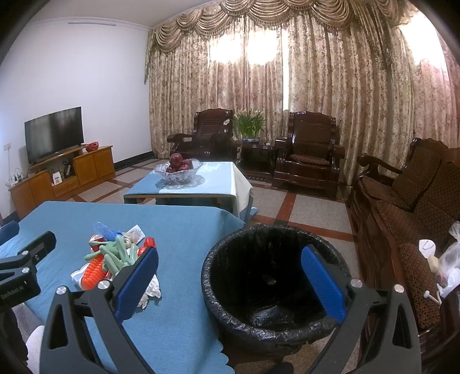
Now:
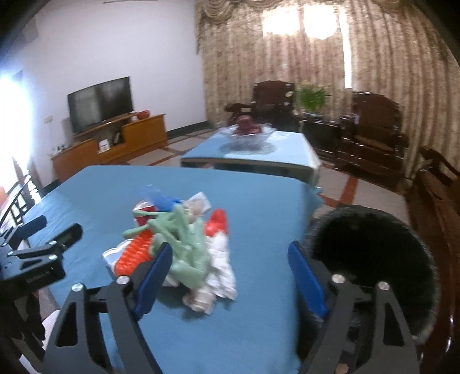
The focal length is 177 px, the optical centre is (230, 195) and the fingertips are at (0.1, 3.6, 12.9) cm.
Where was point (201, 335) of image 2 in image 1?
[140, 322]
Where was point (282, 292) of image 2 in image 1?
[194, 292]
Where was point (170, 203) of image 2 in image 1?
[114, 235]
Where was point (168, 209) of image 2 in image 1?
[113, 239]
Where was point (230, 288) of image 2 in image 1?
[156, 289]
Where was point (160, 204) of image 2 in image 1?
[107, 236]
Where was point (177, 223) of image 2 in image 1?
[118, 248]
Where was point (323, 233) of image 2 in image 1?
[225, 249]
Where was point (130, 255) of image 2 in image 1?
[91, 271]
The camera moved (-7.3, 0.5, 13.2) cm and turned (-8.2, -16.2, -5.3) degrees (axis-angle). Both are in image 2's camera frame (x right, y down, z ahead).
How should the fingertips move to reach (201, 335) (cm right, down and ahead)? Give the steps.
Same point in image 1: (140, 322)
Lens distortion: too large to triangulate
Depth by eye ≈ 17.8 cm
Right of the camera ≈ -3.9 cm
Down from the camera ≈ 18.6 cm
From the fingertips = (right, down, depth) - fingertips = (-3.9, 18.6, 17.8) - (0.1, 3.6, 12.9) = (-4.0, 15.0, 4.9) cm
Between the fingers? no
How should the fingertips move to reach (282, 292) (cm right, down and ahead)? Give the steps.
Same point in image 1: (194, 292)
Lens distortion: too large to triangulate
Depth by eye ≈ 22.8 cm
Right of the camera ≈ 7.8 cm
Down from the camera ≈ 14.4 cm
From the fingertips = (right, down, depth) - fingertips = (7.8, 14.4, 22.8) - (0.1, 3.6, 12.9) = (7.7, 10.8, 9.9) cm
Between the fingers? no
